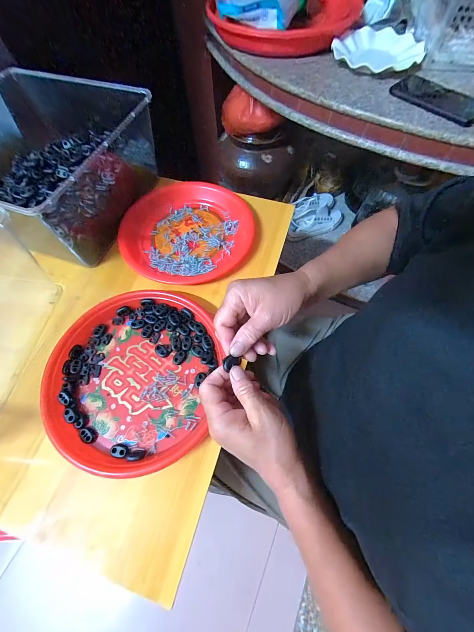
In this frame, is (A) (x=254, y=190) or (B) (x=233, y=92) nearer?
(B) (x=233, y=92)

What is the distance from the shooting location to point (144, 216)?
1.561 ft

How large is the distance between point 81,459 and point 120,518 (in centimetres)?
8.4

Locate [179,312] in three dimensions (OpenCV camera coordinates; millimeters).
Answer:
(-86, -5, 391)

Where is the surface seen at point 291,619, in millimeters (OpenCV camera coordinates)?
(141, 778, 665)

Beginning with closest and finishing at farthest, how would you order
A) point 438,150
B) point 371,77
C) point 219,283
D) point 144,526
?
point 144,526
point 219,283
point 438,150
point 371,77

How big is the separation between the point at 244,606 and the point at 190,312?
824 mm

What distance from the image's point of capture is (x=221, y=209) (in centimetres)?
49.8

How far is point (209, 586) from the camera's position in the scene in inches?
27.56

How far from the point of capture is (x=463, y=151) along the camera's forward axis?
46.2 centimetres

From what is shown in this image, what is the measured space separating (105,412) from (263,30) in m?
0.795

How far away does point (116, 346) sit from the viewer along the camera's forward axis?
38.1cm

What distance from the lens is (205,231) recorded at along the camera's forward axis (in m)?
0.472

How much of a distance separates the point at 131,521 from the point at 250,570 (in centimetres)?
66.5

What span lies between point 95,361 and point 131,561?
0.236m

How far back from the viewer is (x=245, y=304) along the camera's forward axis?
0.264m

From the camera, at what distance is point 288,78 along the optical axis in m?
0.546

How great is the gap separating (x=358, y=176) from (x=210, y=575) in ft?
4.695

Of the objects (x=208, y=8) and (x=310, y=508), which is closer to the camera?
(x=310, y=508)

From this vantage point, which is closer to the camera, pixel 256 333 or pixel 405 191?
pixel 256 333

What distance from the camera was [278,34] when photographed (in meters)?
0.546

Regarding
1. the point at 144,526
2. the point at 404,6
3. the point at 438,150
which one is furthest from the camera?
the point at 404,6

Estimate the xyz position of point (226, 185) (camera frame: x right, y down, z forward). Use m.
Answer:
(-0.039, -0.499, 0.993)
